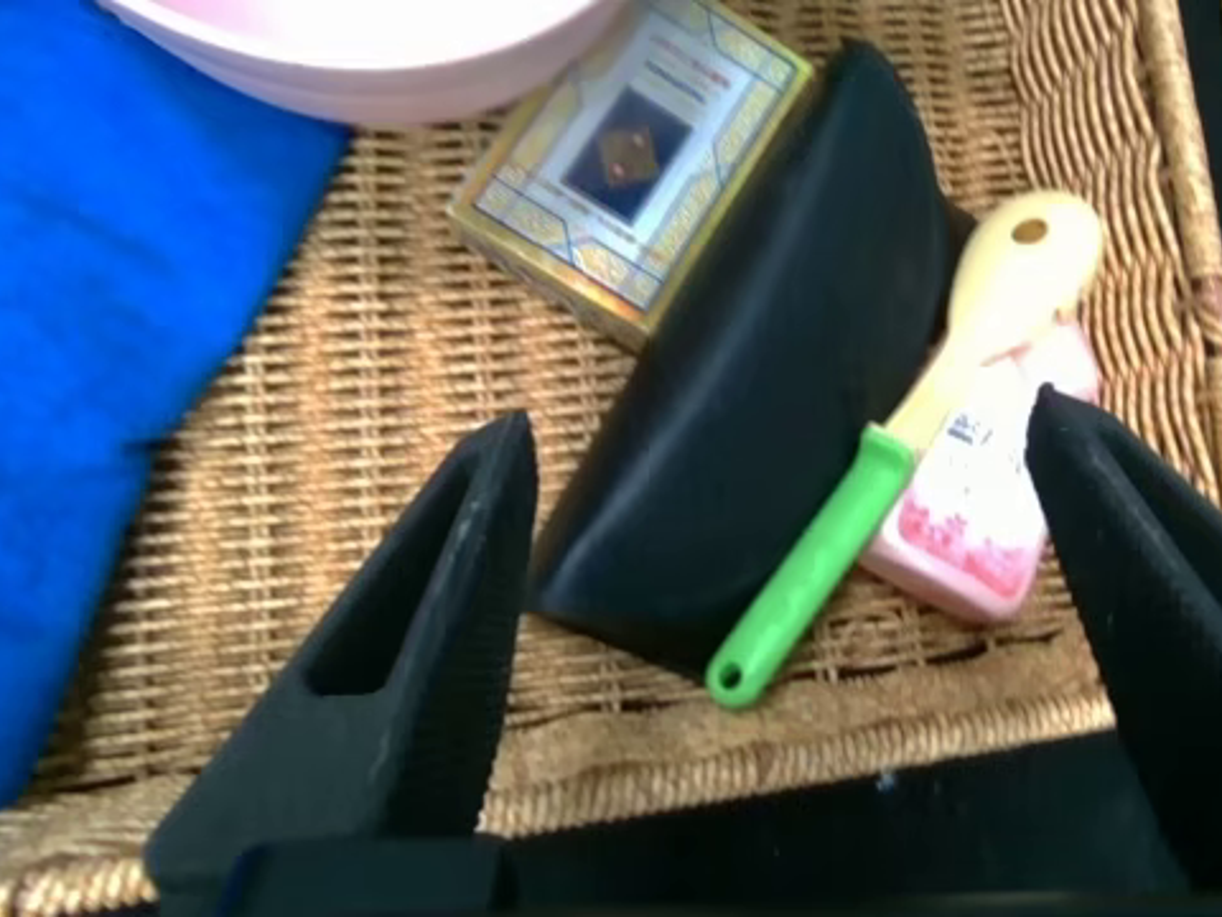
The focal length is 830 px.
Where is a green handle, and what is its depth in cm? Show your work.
Pixel: (777, 615)
Opposite edges: (721, 704), (896, 442)
Size in pixels = √((896 − 721)² + (704 − 442)²) = 315 px
Physical size ≈ 7.9 cm
Depth = focal length × physical size / size in pixels = 830 × 7.9 / 315 = 20.8 cm
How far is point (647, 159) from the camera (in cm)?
22.5
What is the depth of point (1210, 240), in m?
0.21
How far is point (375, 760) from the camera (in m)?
0.07
